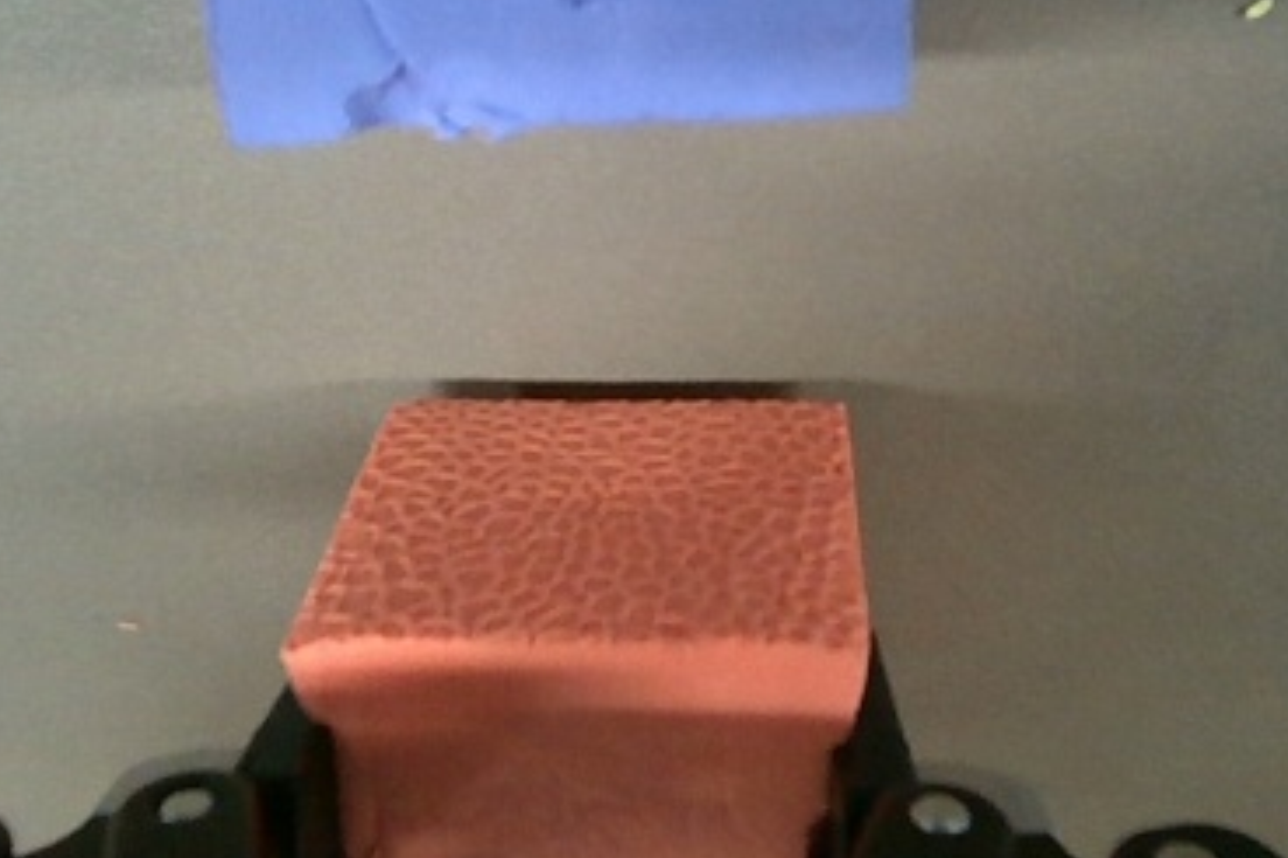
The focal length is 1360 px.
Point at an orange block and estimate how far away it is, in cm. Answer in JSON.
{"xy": [575, 653], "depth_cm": 12.9}
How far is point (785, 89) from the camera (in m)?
0.11
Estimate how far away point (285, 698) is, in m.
0.14
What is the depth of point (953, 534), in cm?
19.2
